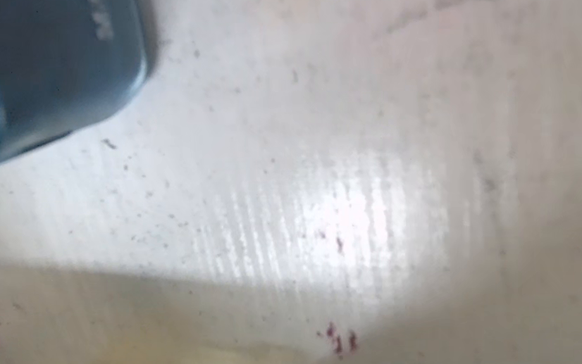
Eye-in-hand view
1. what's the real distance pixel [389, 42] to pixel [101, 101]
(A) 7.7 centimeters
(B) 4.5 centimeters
(B) 4.5 centimeters
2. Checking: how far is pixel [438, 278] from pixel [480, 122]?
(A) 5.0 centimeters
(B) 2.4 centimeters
(B) 2.4 centimeters
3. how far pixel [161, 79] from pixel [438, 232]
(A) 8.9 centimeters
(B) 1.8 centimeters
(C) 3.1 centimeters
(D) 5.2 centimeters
(D) 5.2 centimeters
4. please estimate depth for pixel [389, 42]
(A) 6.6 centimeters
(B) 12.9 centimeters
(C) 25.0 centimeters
(A) 6.6 centimeters
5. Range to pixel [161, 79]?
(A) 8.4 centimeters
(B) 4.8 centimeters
(A) 8.4 centimeters
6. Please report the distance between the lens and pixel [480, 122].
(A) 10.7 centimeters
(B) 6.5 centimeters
(B) 6.5 centimeters
